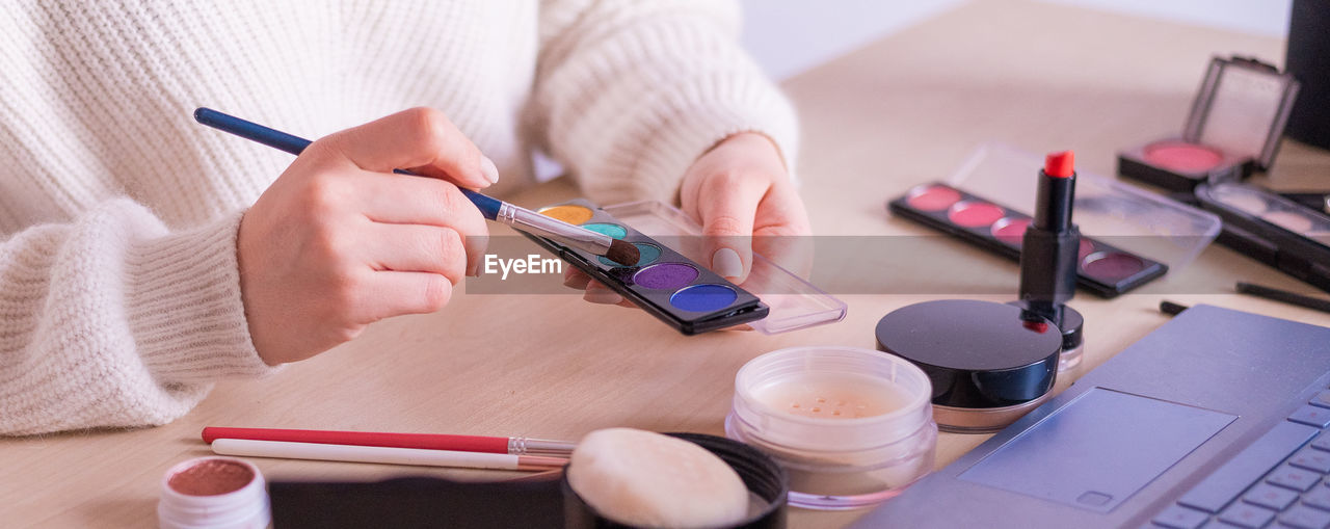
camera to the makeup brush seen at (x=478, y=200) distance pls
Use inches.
27
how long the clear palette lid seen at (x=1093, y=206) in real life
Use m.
0.12
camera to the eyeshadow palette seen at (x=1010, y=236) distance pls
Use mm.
817
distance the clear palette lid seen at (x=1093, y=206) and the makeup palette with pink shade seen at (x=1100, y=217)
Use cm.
1
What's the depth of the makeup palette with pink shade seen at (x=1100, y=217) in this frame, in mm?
839
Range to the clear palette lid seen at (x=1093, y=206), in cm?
85
